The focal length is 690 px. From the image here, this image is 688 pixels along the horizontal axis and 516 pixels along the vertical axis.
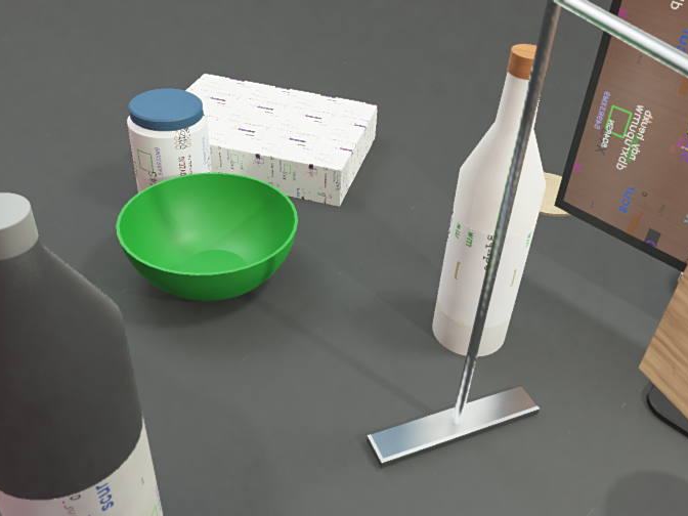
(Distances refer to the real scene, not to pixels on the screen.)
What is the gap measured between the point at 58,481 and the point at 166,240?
0.436 meters

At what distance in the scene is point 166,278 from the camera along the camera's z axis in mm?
666

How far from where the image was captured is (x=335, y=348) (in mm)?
690

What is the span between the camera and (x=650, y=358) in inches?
13.96

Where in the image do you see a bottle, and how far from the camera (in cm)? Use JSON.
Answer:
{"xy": [42, 375], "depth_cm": 33.2}

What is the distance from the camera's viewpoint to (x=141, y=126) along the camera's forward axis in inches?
30.57

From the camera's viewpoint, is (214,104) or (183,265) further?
(214,104)

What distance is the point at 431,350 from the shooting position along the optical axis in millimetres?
693

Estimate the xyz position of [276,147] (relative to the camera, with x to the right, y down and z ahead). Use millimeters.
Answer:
(-84, -139, 885)

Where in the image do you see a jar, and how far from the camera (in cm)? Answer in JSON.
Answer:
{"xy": [168, 135], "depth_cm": 77.7}

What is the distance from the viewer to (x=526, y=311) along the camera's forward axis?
74.6cm

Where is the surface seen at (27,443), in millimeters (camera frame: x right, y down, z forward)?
(-155, 91, 349)

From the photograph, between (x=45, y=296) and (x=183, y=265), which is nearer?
(x=45, y=296)

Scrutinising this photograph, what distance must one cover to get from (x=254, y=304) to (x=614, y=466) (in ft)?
1.254

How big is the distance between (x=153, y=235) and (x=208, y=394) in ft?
0.711

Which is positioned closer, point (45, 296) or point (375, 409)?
point (45, 296)

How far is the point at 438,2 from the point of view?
1538 mm

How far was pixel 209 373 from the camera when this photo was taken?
65.8 cm

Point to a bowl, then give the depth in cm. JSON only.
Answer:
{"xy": [208, 233], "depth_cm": 80.6}

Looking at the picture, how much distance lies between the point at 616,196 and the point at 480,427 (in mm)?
261
